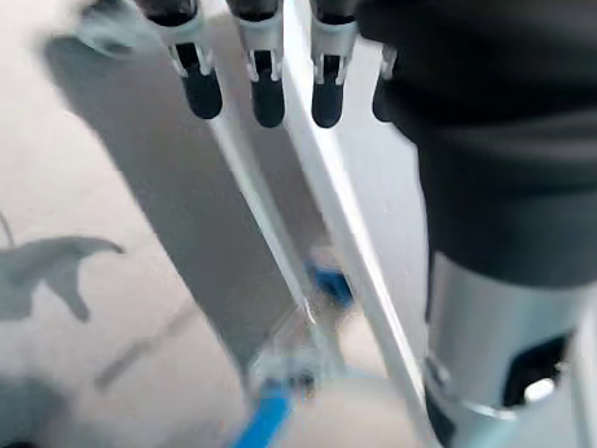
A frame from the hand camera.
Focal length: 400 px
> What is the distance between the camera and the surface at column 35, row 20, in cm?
Relative to the camera, the surface at column 35, row 20 sits at a depth of 60 cm.
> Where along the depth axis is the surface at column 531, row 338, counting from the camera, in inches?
The estimated depth of the surface at column 531, row 338 from the camera is 3 in.
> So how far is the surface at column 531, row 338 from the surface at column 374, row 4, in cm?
distance from the surface at column 531, row 338 to the surface at column 374, row 4 is roughly 6 cm
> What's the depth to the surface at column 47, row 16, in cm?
The surface at column 47, row 16 lies at roughly 60 cm from the camera.
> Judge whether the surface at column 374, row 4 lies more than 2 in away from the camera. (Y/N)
Y
